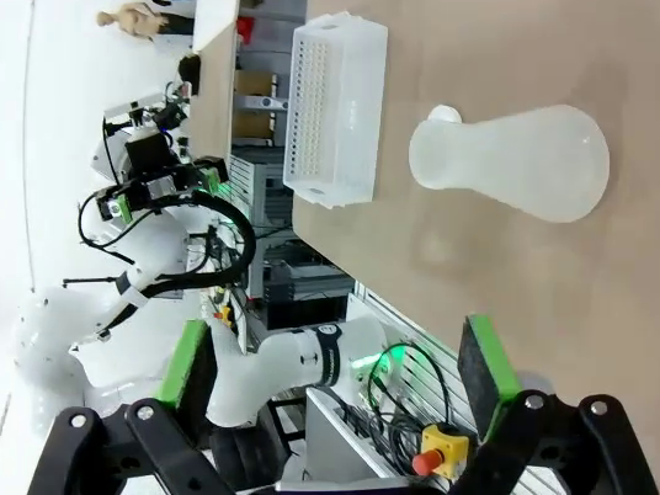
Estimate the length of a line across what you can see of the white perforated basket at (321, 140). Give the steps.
Real size ~ 28.1 cm
Opposite edges: (329, 207), (341, 14)
Apparent size = sqrt((341 - 329)**2 + (207 - 14)**2) = 193 px
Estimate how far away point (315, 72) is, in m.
0.79
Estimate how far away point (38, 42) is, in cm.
367.8
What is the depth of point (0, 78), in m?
3.58
